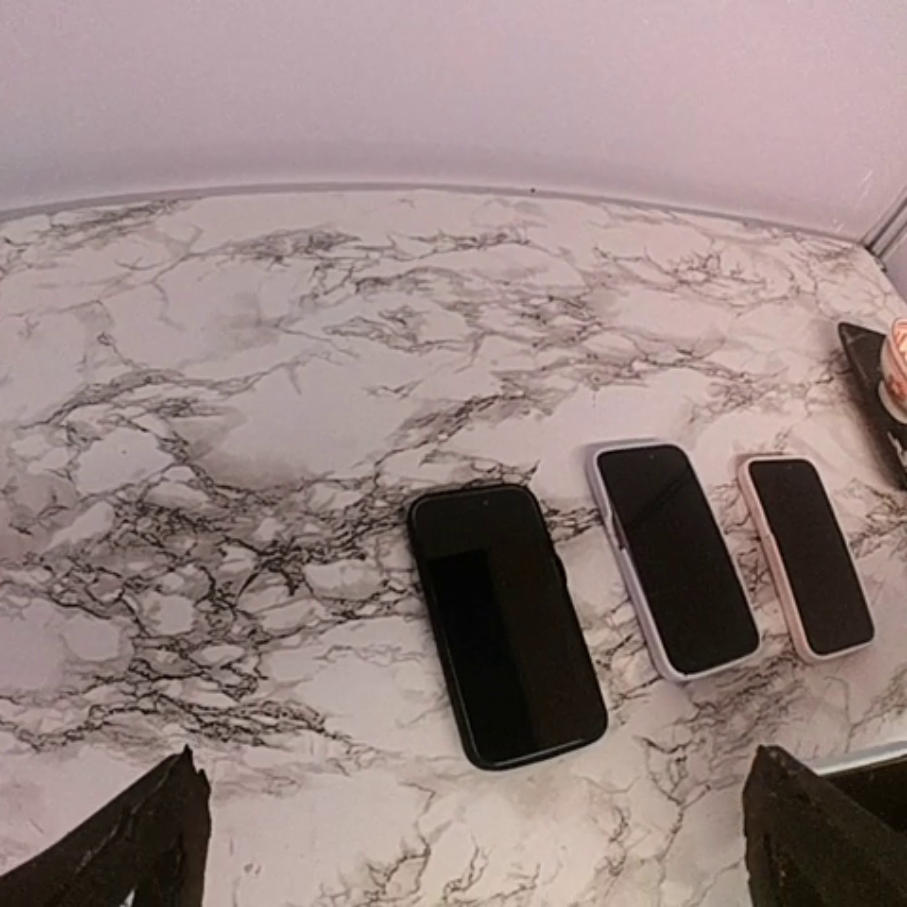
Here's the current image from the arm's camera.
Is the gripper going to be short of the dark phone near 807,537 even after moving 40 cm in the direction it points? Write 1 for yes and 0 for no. 0
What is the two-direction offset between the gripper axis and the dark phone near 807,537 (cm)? right 23.2 cm; down 12.3 cm
